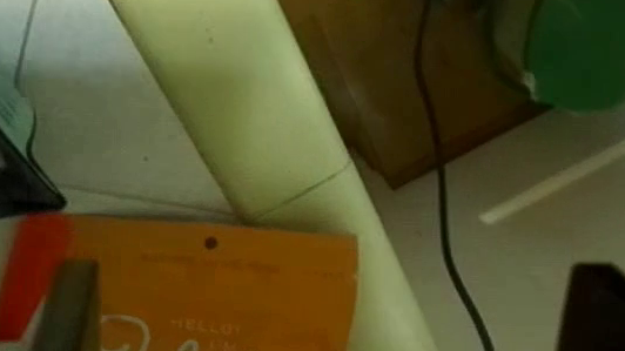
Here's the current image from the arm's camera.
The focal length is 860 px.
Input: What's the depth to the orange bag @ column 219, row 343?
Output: Maybe 0.381 m.
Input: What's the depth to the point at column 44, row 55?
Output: Maybe 0.309 m.
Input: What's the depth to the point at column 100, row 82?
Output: Maybe 0.322 m.
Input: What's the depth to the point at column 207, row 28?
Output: Maybe 0.320 m.
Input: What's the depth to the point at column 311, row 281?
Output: Maybe 0.377 m.
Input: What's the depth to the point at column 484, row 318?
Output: Maybe 1.276 m.
